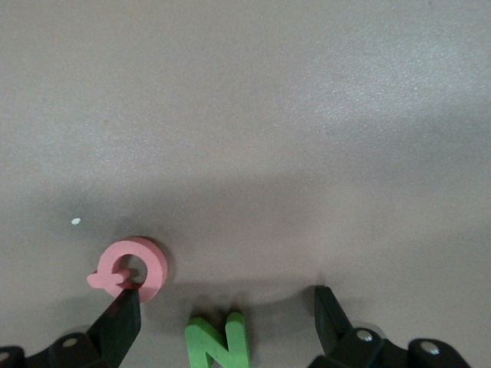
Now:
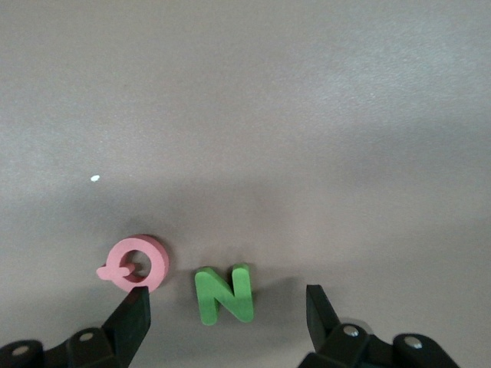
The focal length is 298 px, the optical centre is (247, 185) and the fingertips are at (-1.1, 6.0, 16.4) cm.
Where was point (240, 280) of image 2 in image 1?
[234, 335]
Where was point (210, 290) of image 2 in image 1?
[202, 344]
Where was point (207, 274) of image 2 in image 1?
[198, 328]
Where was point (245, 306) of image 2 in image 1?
[240, 359]
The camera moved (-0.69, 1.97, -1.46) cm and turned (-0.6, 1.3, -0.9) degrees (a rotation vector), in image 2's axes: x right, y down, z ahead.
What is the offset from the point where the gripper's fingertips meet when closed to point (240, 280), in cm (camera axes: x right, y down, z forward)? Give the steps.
Match in image 1: (234, 335)
Lens distortion: small
With the camera's turn undone = (234, 335) rotated by (0.6, -1.3, 0.9) degrees = (225, 331)
Parallax in y = 331 - 280 = 51 px
Pixels from centre = 331 - 185 = 146 px
Depth = (focal length · move down - pixels from centre · move ahead) / parallax = (298 · 1.97 - 146 · (-1.46)) / 51 = (587.06 - (-213.16)) / 51 = 800.22 / 51 = 15.7 cm
Right of the camera = (x - centre x) · depth / focal length = (240 - 247) · 15.7 / 298 = -0.4 cm
Down from the camera = (y - centre y) · depth / focal length = (280 - 185) · 15.7 / 298 = 5.0 cm
Offset = (right, down, depth) - fingertips = (-0.4, 5.0, 15.7) - (-1.1, 6.0, 16.4) = (0.7, -1.0, -0.7) cm
Is that point where the fingertips would close? yes
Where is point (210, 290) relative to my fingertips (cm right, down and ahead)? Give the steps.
Match in image 1: (202, 344)
Lens distortion: small
With the camera's turn undone = (202, 344) rotated by (0.6, -1.3, 0.9) degrees = (193, 340)
Parallax in y = 340 - 290 = 50 px
Pixels from centre = 340 - 185 = 155 px
Depth = (focal length · move down - pixels from centre · move ahead) / parallax = (298 · 1.97 - 155 · (-1.46)) / 50 = (587.06 - (-226.3)) / 50 = 813.36 / 50 = 16.3 cm
Right of the camera = (x - centre x) · depth / focal length = (210 - 247) · 16.3 / 298 = -2.0 cm
Down from the camera = (y - centre y) · depth / focal length = (290 - 185) · 16.3 / 298 = 5.7 cm
Offset = (right, down, depth) - fingertips = (-2.0, 5.7, 16.3) - (-1.1, 6.0, 16.4) = (-0.9, -0.3, -0.1) cm
Is that point where the fingertips would close? yes
